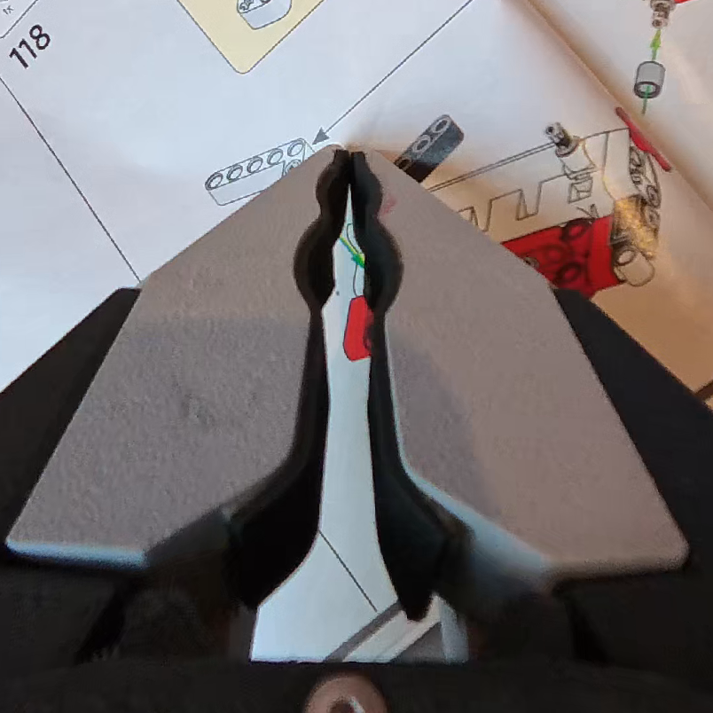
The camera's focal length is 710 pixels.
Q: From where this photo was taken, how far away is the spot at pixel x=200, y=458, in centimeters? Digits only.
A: 7.6
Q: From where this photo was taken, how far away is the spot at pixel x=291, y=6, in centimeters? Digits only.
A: 13.7
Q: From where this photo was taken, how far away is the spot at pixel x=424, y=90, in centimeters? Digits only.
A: 13.5
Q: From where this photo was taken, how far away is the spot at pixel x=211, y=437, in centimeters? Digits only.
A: 7.8
